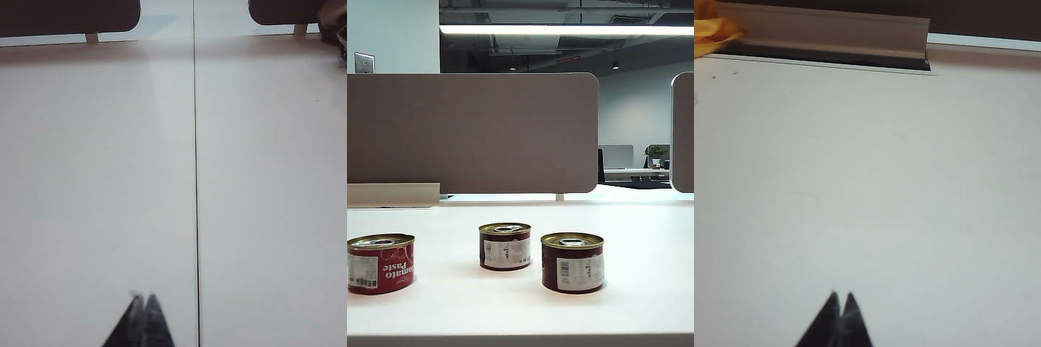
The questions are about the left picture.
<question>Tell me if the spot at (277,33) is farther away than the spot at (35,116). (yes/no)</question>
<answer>yes</answer>
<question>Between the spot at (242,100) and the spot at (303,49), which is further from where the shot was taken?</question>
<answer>the spot at (303,49)</answer>
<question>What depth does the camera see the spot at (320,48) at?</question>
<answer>567 mm</answer>
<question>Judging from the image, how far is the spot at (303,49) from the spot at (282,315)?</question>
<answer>502 mm</answer>
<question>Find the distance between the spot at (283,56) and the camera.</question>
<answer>551 mm</answer>
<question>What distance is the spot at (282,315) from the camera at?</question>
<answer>204 mm</answer>
